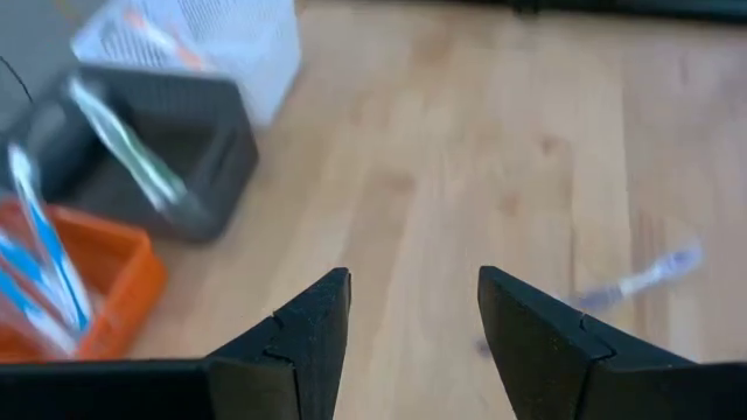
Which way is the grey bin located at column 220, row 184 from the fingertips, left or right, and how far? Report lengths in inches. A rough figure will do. Probably 6 in left.
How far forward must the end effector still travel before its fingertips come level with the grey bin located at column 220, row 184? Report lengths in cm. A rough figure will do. Around 21 cm to go.
